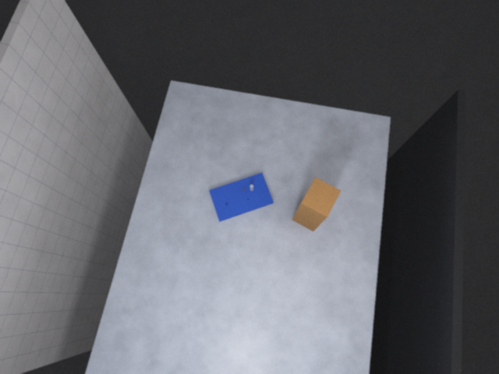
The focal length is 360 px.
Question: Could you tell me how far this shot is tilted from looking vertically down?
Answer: 17 deg

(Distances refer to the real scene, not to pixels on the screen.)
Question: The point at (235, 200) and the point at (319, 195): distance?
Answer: 27 cm

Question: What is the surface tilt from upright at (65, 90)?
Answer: 0 deg

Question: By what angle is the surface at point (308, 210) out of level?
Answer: 89 deg

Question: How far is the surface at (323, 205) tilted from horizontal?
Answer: 0 deg

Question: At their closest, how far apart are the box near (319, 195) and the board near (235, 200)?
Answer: 7 cm

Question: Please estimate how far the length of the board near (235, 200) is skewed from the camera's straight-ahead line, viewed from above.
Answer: 71 deg

